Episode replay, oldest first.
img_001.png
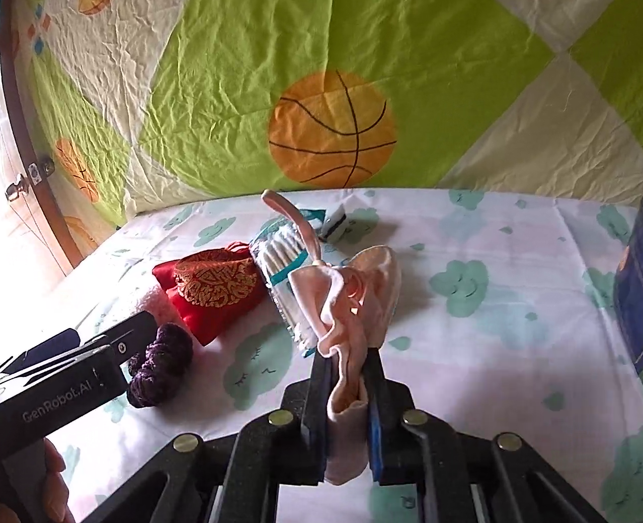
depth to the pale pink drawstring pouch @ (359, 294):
0.12 meters
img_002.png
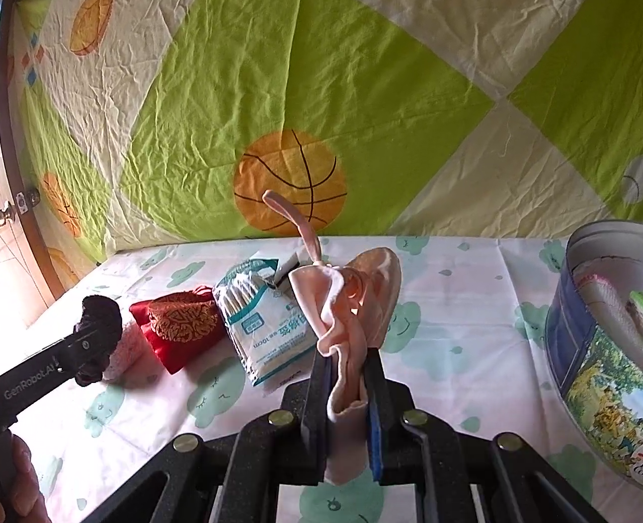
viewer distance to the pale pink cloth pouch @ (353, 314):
0.11 meters
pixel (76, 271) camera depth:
0.68 meters
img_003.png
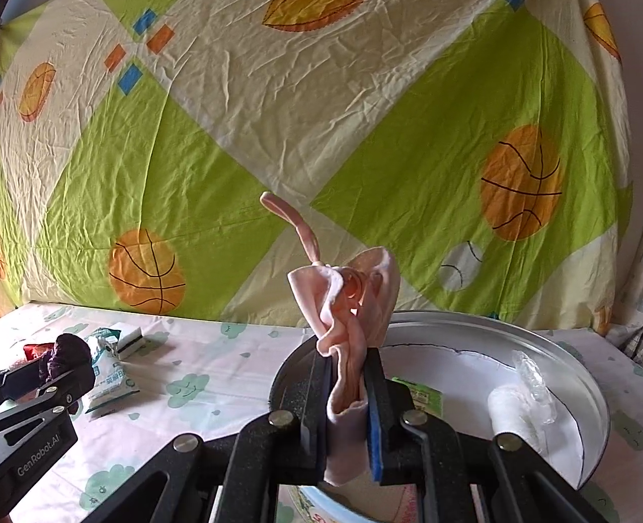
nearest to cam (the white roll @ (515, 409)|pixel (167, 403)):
The white roll @ (515, 409)
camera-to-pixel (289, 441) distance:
0.07 meters
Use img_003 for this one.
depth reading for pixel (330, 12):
0.30 meters
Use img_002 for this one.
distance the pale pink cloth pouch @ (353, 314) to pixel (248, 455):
0.06 meters
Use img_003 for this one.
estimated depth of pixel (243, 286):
0.43 meters
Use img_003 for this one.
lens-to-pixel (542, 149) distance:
0.32 meters
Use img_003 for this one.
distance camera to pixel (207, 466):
0.06 meters
